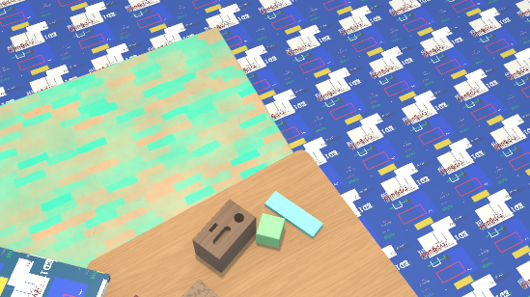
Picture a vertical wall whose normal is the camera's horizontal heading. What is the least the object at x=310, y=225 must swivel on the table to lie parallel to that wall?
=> 38 degrees
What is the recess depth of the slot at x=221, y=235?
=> 1 centimeter
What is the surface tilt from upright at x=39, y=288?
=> 90 degrees
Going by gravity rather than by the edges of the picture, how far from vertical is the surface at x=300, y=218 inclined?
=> 90 degrees
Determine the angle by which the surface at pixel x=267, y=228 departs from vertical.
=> 90 degrees
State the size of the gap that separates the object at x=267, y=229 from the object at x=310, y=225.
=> 1 centimeter
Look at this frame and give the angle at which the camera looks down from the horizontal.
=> 58 degrees
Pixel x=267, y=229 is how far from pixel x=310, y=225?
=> 7 centimeters
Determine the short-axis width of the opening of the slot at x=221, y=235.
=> 1 centimeter
